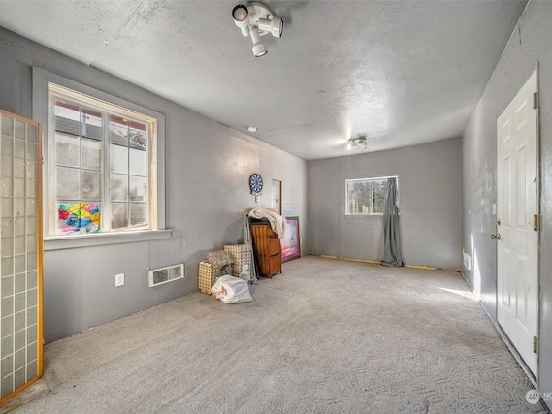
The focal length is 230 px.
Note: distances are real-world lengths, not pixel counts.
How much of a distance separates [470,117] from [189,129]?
4.03 m

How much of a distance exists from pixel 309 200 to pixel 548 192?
490 cm

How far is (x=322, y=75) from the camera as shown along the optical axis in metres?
2.29

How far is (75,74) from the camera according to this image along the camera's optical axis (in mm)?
2234

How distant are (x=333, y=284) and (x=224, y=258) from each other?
5.66 feet

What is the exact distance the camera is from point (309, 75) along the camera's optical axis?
230 cm

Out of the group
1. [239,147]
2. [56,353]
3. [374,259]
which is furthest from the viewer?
[374,259]

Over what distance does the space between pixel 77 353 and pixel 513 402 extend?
3.04 m

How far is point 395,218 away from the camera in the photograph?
4.80 meters

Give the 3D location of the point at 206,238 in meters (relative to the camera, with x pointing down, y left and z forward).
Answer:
(0.48, 1.02, 3.46)

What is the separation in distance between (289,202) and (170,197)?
2973 mm

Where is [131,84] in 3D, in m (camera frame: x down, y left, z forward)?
(-1.35, 1.59, 2.63)

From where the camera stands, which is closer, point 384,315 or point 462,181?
point 384,315

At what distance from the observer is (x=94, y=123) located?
2459 mm

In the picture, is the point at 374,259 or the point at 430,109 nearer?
the point at 430,109

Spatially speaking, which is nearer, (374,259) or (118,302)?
(118,302)

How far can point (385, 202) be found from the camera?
491 centimetres

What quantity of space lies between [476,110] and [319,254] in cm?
424

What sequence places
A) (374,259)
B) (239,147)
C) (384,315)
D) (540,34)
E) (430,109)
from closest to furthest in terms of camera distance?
1. (540,34)
2. (384,315)
3. (430,109)
4. (239,147)
5. (374,259)

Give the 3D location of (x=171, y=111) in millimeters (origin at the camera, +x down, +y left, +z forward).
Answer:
(-1233, 1328, 3023)

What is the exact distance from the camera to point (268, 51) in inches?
78.3

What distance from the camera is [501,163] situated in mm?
1980

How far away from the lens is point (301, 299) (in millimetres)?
2982
